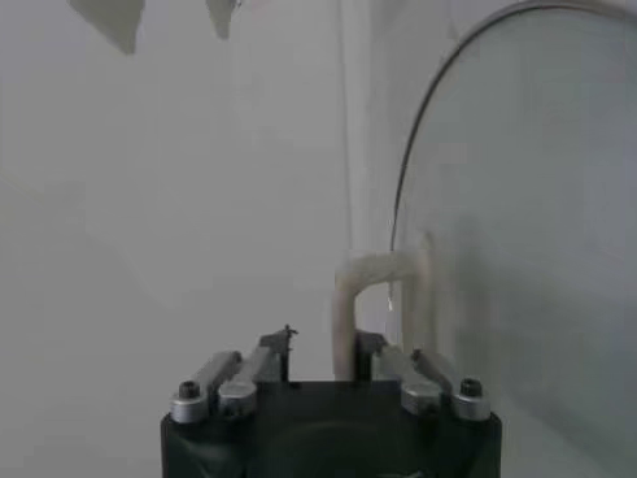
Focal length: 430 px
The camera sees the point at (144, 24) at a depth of 51.3 cm.
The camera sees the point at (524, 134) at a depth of 17.5 cm.
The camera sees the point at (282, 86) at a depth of 54.3 cm.
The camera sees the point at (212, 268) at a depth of 53.5 cm.
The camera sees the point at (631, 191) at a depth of 12.6 cm.
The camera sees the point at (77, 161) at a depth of 50.4 cm.
